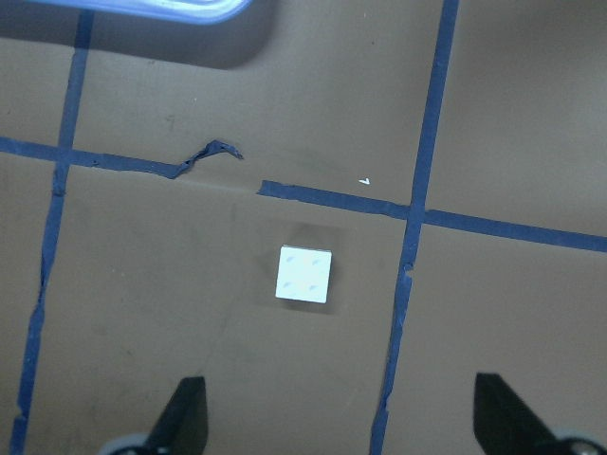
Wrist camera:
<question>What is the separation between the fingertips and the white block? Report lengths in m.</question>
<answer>0.120</answer>
